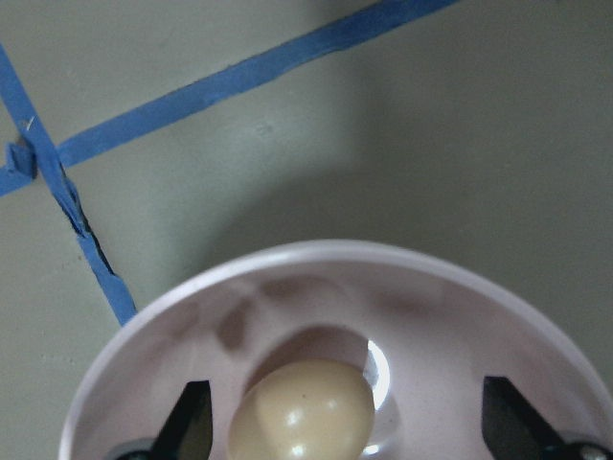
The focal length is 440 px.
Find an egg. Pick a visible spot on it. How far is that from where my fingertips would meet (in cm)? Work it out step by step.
Where the fingertips would meet: at (343, 391), depth: about 16.0 cm
Egg: at (309, 411), depth: about 15.0 cm
Ahead = object depth - fingertip depth = 15.0 - 16.0 = -1.0 cm
Right of the fingertips: about -1.2 cm
Down from the fingertips: about 0.3 cm
Distance = sqrt(ahead^2 + right^2 + down^2) = sqrt((-1.0)^2 + (-1.2)^2 + 0.3^2) = 1.6 cm
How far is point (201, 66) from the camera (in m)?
0.16
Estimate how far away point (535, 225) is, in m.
0.17
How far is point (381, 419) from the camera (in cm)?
18.2
